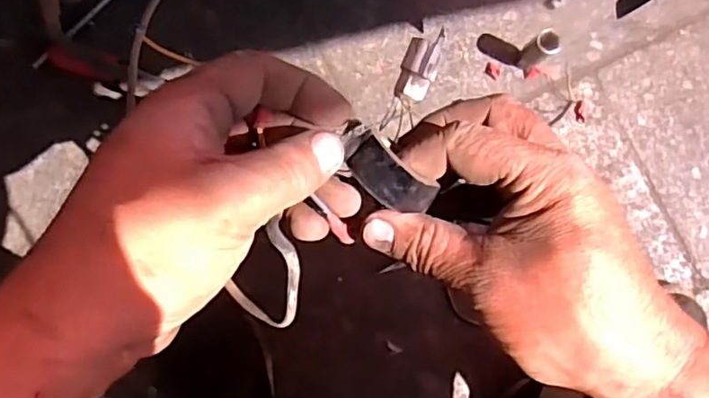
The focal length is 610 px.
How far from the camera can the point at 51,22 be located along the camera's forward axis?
623 mm

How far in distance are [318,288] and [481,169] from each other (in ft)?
1.54

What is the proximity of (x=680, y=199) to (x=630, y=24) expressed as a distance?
9.06 inches

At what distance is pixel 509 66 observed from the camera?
0.75 metres

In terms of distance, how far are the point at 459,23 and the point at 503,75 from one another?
0.09 metres

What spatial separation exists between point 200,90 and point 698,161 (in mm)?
721

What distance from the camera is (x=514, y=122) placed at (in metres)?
0.29

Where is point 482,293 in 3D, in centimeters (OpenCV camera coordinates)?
(5.1, 3.8, 24.8)

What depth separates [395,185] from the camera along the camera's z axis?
26.9 centimetres

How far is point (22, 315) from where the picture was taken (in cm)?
20.3

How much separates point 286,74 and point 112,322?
123 mm

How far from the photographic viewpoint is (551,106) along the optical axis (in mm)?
748

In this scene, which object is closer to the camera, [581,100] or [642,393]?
[642,393]

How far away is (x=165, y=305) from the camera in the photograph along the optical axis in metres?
0.21

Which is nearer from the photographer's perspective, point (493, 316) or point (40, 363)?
point (40, 363)

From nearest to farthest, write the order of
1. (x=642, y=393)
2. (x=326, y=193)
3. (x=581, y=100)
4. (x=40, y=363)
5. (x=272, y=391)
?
(x=40, y=363) < (x=642, y=393) < (x=326, y=193) < (x=272, y=391) < (x=581, y=100)

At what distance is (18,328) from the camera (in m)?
0.20

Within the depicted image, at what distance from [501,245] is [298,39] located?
1.763 ft

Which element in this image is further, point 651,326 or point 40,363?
point 651,326

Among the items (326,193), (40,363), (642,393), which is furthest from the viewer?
(326,193)

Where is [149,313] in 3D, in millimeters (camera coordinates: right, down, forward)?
(-70, 39, 214)

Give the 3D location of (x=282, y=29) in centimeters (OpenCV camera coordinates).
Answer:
(-8.5, -20.3, 72.3)

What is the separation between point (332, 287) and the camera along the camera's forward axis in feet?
2.32
